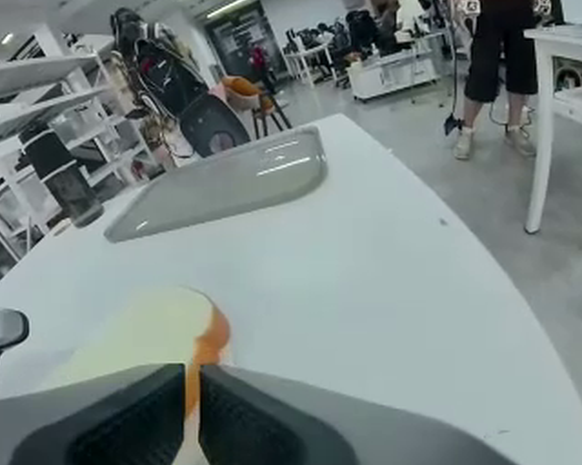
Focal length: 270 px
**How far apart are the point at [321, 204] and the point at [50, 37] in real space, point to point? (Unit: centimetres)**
399.6 centimetres

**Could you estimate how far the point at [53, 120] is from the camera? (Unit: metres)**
1.709 metres

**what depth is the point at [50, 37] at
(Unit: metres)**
2.028 metres

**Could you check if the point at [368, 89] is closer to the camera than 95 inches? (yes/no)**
No

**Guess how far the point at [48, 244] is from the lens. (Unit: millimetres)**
498 millimetres

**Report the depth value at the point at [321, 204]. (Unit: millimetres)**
291 millimetres

